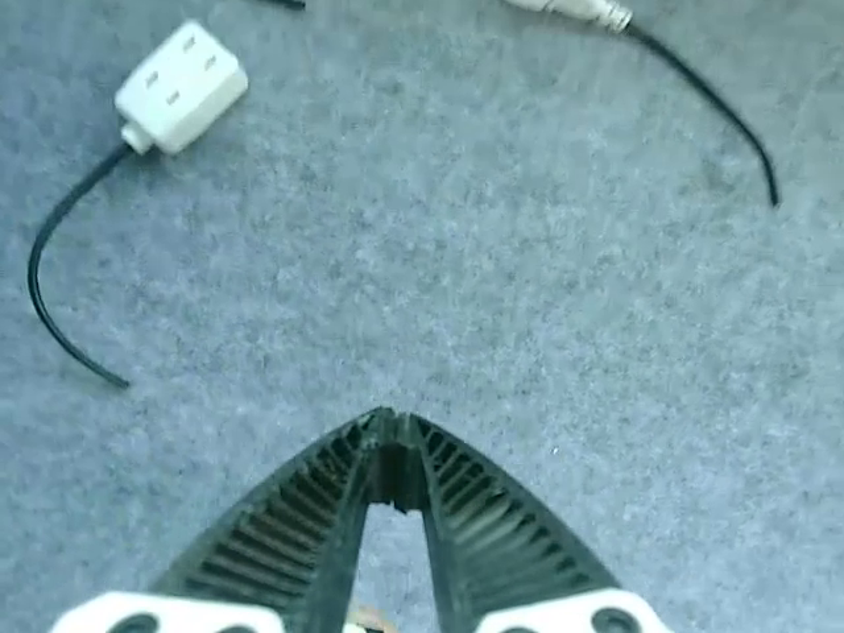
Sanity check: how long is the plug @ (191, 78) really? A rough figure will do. 2 in.
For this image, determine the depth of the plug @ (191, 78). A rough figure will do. 10 in.
